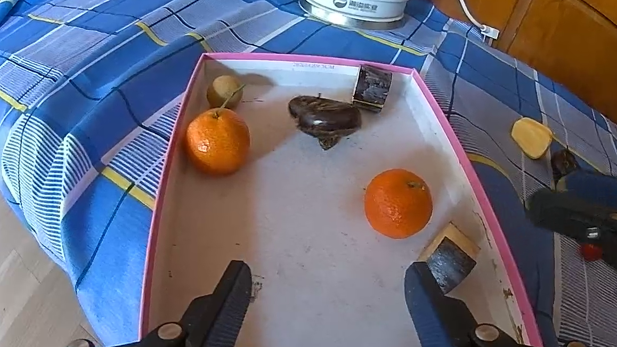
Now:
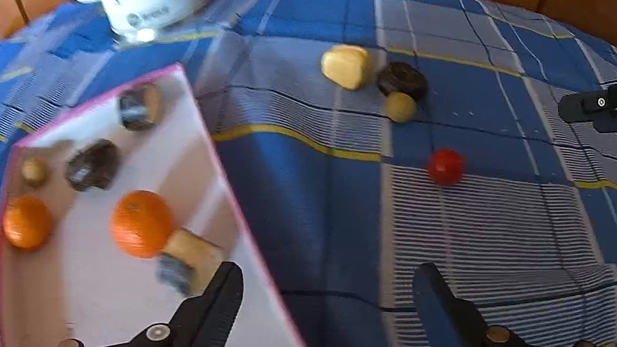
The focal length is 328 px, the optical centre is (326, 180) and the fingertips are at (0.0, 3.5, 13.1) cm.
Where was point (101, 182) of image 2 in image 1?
[331, 141]
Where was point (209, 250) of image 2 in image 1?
[477, 251]
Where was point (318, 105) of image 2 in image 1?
[512, 160]
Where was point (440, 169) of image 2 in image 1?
[591, 246]
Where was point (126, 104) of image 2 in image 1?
[368, 80]
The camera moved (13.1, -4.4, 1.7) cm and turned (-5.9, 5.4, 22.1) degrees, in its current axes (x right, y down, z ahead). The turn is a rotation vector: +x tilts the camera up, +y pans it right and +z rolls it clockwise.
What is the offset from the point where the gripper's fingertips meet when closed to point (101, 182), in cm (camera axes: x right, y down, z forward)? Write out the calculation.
In image 1: (331, 141)
Lens distortion: too large to triangulate
Depth: about 19.9 cm
Right of the camera: about -16.5 cm
Down from the camera: about 0.1 cm
From the fingertips = (right, down, depth) - fingertips = (-16.5, 0.1, 19.9) - (0.0, 3.5, 13.1) = (-16.5, -3.4, 6.8) cm
If I closed now, would that point be between the fingertips? no
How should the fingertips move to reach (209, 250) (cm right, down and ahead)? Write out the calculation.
In image 1: (477, 251)
Lens distortion: too large to triangulate
Depth: about 15.4 cm
Right of the camera: about -5.8 cm
Down from the camera: about 3.5 cm
From the fingertips = (right, down, depth) - fingertips = (-5.8, 3.5, 15.4) - (0.0, 3.5, 13.1) = (-5.8, 0.0, 2.3) cm
If I closed now, would that point be between the fingertips? no
